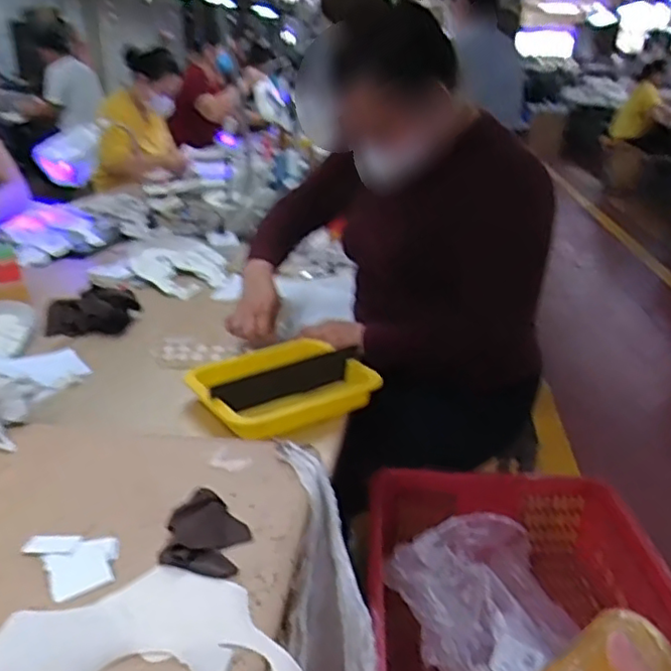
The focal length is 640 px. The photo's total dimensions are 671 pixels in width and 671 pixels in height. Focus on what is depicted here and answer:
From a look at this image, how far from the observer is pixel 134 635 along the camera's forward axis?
0.523 metres

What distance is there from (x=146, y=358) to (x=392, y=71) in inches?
23.24

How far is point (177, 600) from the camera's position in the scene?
0.556m

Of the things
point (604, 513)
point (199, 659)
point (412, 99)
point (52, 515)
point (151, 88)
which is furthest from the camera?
point (151, 88)

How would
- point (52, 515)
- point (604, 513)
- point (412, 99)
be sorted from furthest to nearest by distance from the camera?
point (604, 513) → point (412, 99) → point (52, 515)

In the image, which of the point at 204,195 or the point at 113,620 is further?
the point at 204,195

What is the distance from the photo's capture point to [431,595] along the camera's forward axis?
89.1 cm

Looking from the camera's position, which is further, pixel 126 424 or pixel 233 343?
pixel 233 343

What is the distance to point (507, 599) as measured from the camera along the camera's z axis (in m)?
0.934

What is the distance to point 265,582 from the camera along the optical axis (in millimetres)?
582

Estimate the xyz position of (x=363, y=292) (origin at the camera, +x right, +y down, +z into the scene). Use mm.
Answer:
(54, -83, 1245)

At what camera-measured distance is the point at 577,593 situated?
105.9 centimetres

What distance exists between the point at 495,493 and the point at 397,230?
0.495 m

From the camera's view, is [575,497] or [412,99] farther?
[575,497]

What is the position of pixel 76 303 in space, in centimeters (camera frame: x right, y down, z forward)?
(-46.8, -5.7, 115.2)

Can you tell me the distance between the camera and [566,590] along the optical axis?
42.27 inches

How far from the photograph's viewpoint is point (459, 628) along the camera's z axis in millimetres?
883

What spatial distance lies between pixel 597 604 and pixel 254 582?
0.694 m

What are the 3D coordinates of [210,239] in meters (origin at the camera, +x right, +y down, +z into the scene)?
(-0.313, -0.240, 1.593)

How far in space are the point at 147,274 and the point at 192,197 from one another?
48.5 cm

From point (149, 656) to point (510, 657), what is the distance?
557 millimetres

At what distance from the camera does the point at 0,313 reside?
3.744ft

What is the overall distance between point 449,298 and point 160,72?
1.624 metres
